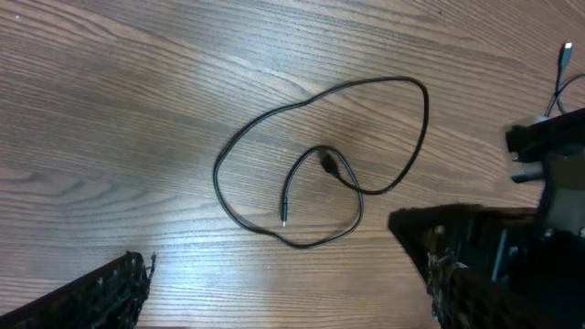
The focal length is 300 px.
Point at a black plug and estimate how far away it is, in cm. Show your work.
Location: (327, 161)
Edges: (323, 152), (335, 176)
Apparent size = sqrt((335 - 323)**2 + (176 - 152)**2) = 27 px
Physical size ~ 3.6 cm
Distance = focal length * physical size / apparent size = 300 * 3.6 / 27 = 40.0 cm
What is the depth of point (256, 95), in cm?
33.0
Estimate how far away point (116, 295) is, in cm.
8.1
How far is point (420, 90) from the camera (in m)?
0.387
